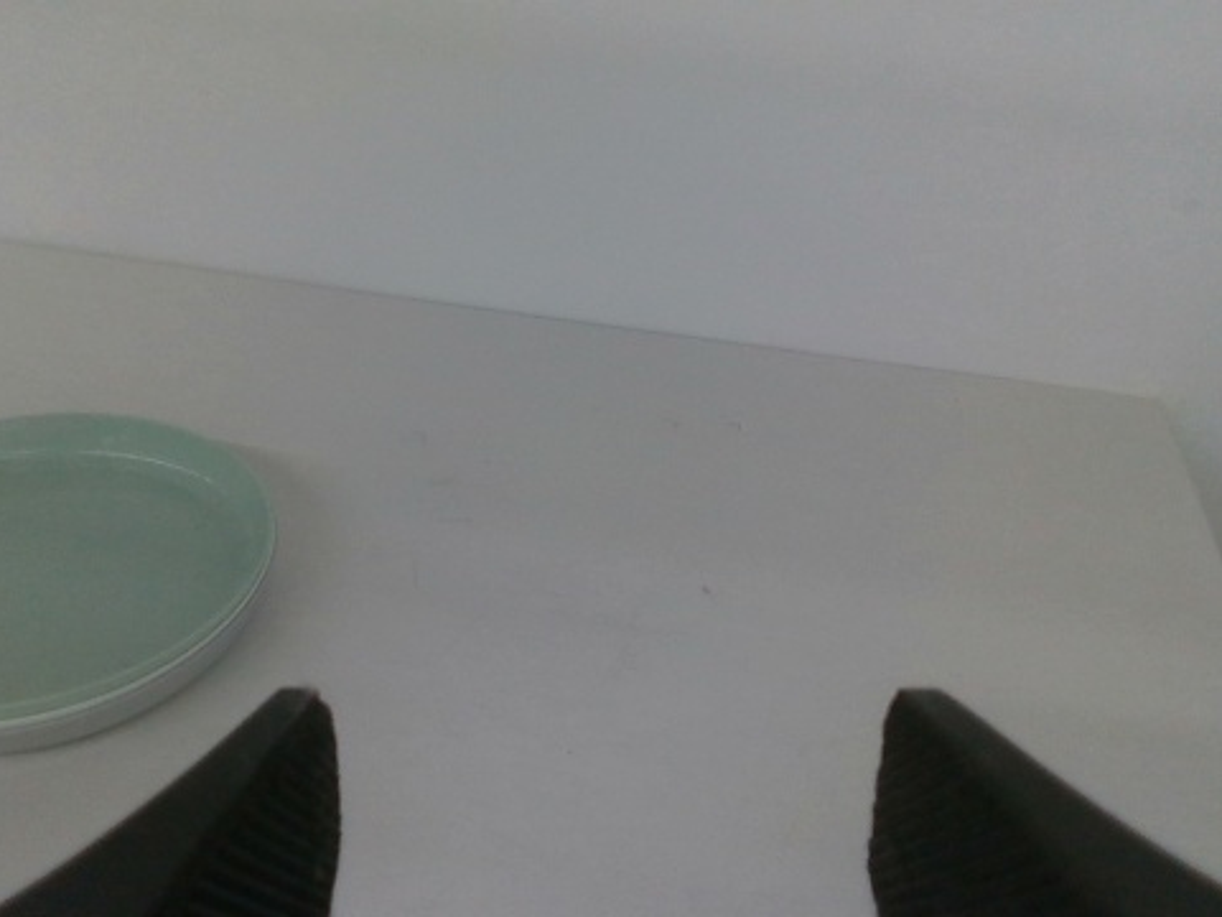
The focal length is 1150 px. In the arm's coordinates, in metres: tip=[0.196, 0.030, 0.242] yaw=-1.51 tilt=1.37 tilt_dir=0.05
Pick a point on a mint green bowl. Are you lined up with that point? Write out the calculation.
Mint green bowl: at (3, 587)
Going straight down, the gripper lands: below the image
Error right in the image: about -0.226 m
Error up in the image: about 0.284 m
Image right, in the arm's axes = (cos(yaw), sin(yaw)) = (cos(-1.51), sin(-1.51)) = (0.061, -0.998)
Image up, in the arm's axes = (-sin(yaw), cos(yaw)) = (0.998, 0.061)
Move = error right * image right + error up * image up = -0.226 * (0.061, -0.998) + 0.284 * (0.998, 0.061) = (0.270, 0.243) m
Target = tip + move = (0.196, 0.030) + (0.270, 0.243) = (0.466, 0.273) m
Length of the move = sqrt(0.270^2 + 0.243^2) = 0.363 m
Lined up (within 0.02 m)? 0.363 >= 0.02, so no
